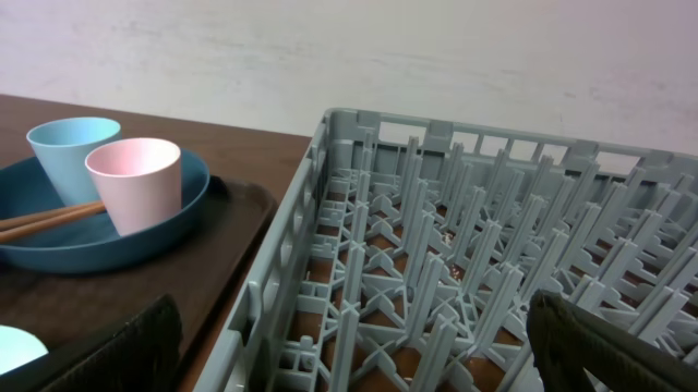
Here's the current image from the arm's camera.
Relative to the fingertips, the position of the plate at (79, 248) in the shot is higher.
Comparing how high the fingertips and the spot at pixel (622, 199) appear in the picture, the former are lower.
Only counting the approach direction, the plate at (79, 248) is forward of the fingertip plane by 6.0 inches.
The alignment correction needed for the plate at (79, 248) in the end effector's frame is 8.1 inches left and 3.1 inches down.
